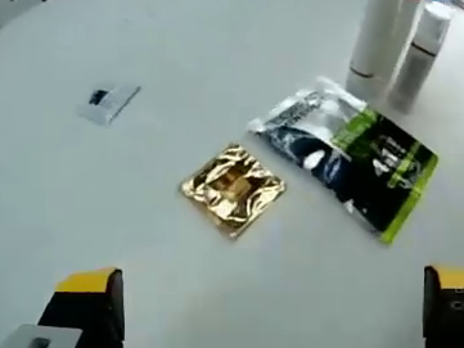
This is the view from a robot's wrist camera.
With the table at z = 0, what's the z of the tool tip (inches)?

2.2

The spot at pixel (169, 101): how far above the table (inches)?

0.0

